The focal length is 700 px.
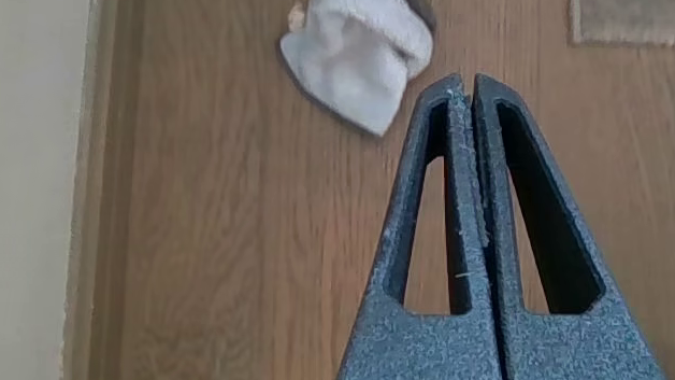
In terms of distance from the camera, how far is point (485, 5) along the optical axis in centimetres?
63.6

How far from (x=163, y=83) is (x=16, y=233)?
0.681ft

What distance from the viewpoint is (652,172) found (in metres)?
0.617

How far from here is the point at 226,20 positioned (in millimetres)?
658

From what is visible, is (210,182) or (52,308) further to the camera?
(210,182)

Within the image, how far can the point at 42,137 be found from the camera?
1.747 ft

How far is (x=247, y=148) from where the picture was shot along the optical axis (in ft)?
2.143

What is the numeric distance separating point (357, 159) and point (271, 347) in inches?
7.23

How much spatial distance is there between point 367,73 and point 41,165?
0.874ft

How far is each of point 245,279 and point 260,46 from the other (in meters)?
0.213

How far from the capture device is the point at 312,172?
2.125 ft

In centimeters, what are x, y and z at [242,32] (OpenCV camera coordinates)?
(-8.7, -14.7, 65.6)

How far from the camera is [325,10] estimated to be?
0.558 m

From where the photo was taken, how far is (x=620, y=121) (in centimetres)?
62.1

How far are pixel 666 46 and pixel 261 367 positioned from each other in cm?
47.2

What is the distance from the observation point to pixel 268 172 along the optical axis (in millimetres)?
651

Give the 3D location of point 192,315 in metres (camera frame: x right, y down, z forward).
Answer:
(-0.127, 0.112, 0.653)

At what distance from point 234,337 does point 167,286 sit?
76mm

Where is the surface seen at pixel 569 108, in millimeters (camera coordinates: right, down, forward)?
(215, -75, 627)

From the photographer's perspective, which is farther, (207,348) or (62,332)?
(207,348)
